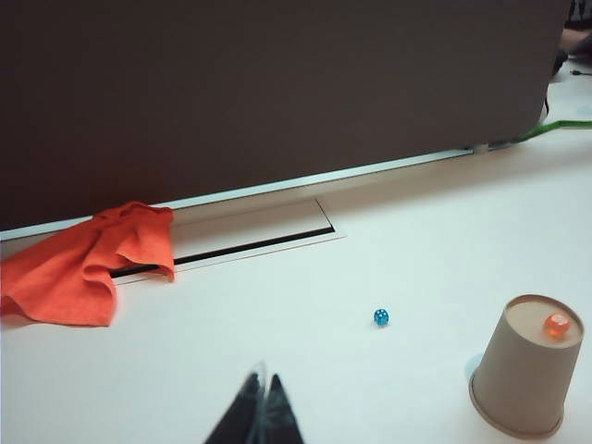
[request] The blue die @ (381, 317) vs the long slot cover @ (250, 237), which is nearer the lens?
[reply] the blue die
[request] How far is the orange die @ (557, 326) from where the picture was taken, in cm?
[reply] 29.7 centimeters
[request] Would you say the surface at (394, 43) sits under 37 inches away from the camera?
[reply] yes
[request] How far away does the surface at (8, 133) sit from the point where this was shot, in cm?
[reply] 51.2 centimeters
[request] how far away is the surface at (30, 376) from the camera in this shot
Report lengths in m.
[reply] 0.404 meters
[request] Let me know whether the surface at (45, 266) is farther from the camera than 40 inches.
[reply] no
